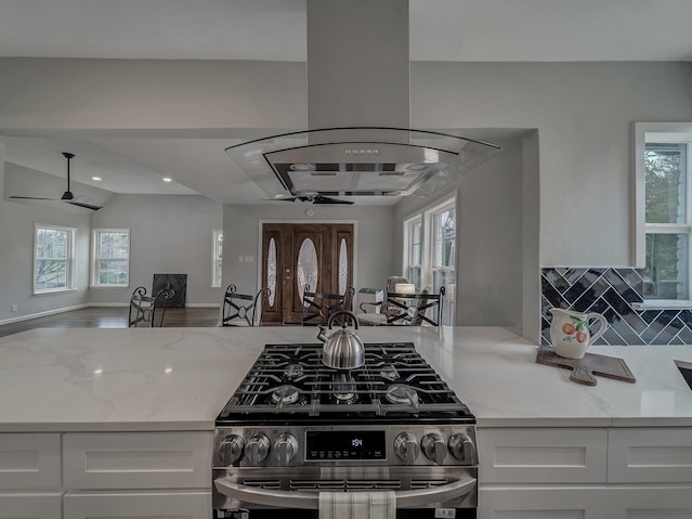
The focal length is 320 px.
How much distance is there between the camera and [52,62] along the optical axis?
1699 mm

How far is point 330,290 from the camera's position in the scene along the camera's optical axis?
6.62 metres

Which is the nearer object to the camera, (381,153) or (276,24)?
(381,153)

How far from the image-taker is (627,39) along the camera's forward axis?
1536 millimetres

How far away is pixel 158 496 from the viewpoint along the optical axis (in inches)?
36.2

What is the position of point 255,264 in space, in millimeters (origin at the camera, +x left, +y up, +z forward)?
(1804, -107, 6402)

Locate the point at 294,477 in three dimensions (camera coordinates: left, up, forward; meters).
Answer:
(0.14, -0.60, 0.88)

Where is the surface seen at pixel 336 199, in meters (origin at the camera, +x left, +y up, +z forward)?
(0.07, 0.44, 2.36)

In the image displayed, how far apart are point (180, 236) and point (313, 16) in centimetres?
766

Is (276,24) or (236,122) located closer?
(276,24)

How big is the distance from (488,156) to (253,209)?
5.79 m

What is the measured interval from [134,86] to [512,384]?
7.46ft

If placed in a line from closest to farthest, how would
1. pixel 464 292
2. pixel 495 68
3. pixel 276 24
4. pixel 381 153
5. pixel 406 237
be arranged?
pixel 381 153 < pixel 276 24 < pixel 495 68 < pixel 464 292 < pixel 406 237

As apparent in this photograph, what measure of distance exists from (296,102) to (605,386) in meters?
1.88

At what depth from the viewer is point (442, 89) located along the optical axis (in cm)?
173

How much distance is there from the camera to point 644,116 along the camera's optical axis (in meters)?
1.67

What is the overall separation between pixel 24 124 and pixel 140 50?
0.74m

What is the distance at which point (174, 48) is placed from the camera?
1.63m

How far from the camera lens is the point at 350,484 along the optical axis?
89cm

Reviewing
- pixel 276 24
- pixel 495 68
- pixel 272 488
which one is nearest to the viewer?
pixel 272 488

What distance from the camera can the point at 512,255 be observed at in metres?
1.99

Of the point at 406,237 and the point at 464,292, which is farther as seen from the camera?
the point at 406,237

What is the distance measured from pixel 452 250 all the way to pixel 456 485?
2.56m
